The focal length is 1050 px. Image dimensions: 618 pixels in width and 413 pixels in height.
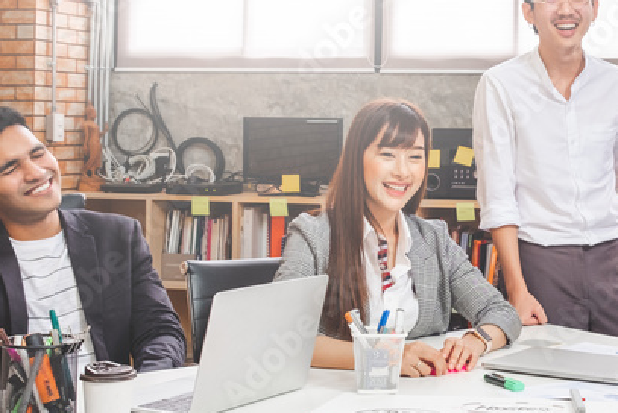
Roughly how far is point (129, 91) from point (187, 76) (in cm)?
34

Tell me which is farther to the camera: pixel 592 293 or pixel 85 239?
pixel 592 293

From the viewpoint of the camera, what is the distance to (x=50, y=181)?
7.82 ft

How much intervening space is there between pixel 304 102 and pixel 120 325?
345 cm

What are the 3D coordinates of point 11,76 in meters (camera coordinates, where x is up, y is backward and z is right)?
(0.63, -5.63, -1.47)

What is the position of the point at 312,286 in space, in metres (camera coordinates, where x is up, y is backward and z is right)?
(-0.14, -1.90, 0.01)

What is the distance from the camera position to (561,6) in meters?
2.94

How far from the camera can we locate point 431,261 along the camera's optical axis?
2.60 metres

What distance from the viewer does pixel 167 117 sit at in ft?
19.7

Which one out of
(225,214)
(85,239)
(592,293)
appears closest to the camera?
(85,239)

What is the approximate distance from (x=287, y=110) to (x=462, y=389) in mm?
3927

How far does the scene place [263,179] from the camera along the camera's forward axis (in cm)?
540

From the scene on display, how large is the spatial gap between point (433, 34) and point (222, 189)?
4.50 ft

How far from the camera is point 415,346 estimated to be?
2.14 metres

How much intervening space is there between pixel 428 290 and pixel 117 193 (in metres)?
3.16

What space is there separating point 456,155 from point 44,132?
7.02 ft

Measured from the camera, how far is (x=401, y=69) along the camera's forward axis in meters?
5.60

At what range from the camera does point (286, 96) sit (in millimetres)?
5787

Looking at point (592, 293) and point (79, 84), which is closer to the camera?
point (592, 293)

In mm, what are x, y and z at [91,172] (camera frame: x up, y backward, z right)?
(167, -5804, -1127)

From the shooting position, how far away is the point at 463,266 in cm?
262

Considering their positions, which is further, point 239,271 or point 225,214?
point 225,214

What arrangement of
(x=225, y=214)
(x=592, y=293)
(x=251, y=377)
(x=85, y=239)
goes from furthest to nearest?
(x=225, y=214) → (x=592, y=293) → (x=85, y=239) → (x=251, y=377)
